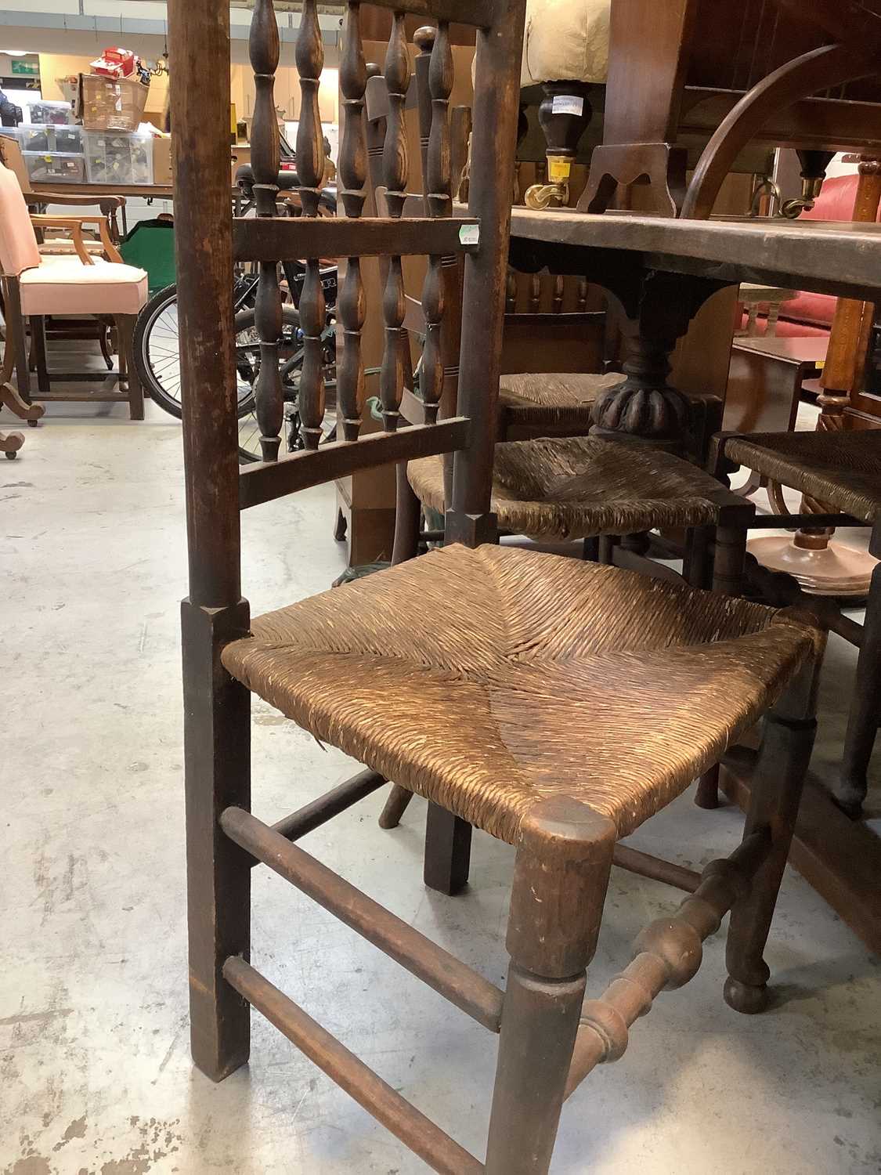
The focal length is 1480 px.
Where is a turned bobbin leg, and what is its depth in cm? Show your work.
Location: (781, 829)
Edges: (739, 1010), (812, 662)
Span in the image = √((812 − 739)² + (1010 − 662)²) = 356 px
Real span ≈ 41.5 cm
Depth = focal length × real span ÷ span in the image = 1480 × 41.5 ÷ 356 = 172.5 cm
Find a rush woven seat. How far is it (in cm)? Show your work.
Location: (524, 678)
Edges: (228, 669), (778, 688)
Span in the image = √((778 − 228)² + (688 − 669)²) = 550 px
Real span ≈ 56.7 cm
Depth = focal length × real span ÷ span in the image = 1480 × 56.7 ÷ 550 = 152.6 cm
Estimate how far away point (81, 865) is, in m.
2.104
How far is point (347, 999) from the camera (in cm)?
186.4
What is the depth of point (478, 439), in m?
1.832
